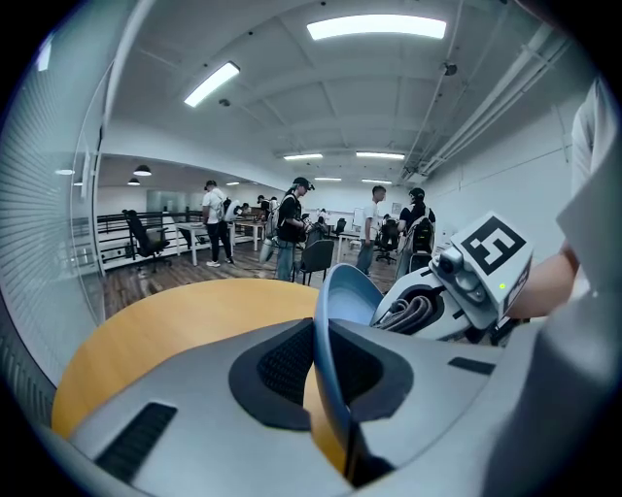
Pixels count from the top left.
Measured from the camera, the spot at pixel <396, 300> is 16.1 cm away.
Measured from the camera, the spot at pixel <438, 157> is 233.4 cm away.
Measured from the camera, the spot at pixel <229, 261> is 276.6 cm away.
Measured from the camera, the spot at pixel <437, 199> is 342.3 cm away.
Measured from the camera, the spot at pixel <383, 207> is 598.5 cm away.
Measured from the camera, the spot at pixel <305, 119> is 317.6 cm away.
